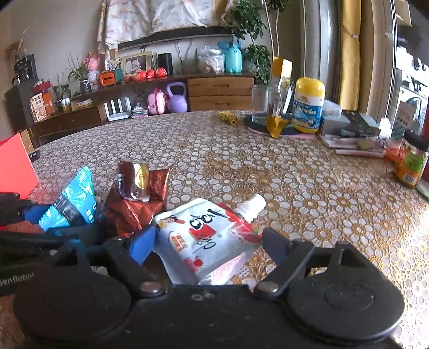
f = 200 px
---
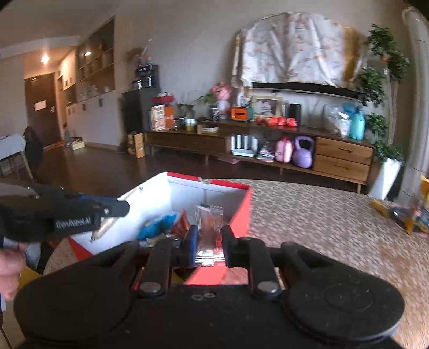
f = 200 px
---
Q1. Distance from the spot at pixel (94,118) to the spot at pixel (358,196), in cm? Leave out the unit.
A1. 381.8

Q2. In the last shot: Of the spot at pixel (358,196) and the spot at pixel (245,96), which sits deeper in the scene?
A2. spot at pixel (245,96)

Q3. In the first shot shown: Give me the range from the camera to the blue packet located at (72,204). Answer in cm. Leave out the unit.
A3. 13.2

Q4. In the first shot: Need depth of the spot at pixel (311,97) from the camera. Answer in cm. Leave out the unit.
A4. 31.0

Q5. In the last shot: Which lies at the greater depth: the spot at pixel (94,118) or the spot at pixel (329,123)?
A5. spot at pixel (94,118)

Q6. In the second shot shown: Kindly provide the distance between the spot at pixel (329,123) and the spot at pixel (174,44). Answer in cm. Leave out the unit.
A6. 201.2

